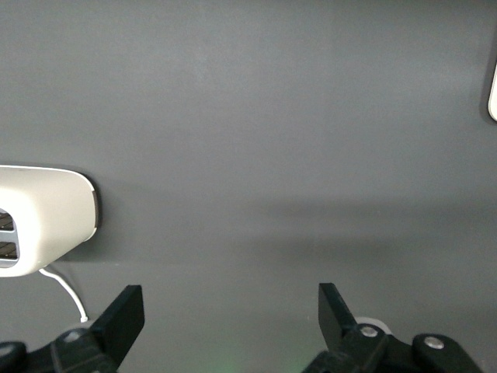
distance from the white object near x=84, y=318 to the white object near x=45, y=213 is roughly 0.298 metres
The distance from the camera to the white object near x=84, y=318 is 0.605 metres.
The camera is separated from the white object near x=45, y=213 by 0.418 metres.
